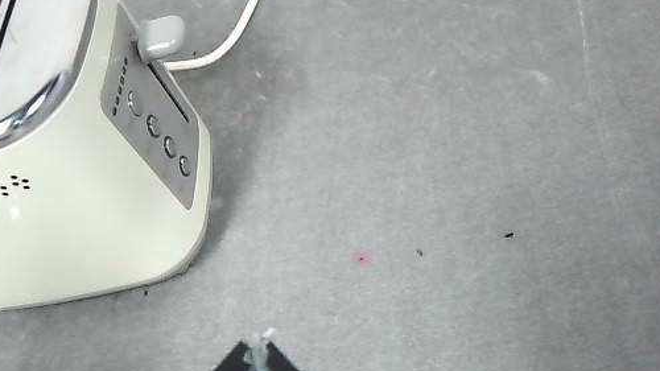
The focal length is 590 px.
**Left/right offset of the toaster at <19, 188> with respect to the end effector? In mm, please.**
Lining my fingers up with the toaster at <19, 188> takes a sideways move of 128 mm left.

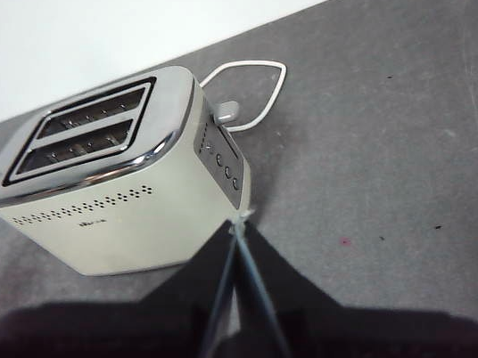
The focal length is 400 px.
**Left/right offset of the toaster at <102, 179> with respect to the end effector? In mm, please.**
Lining my fingers up with the toaster at <102, 179> takes a sideways move of 126 mm left.

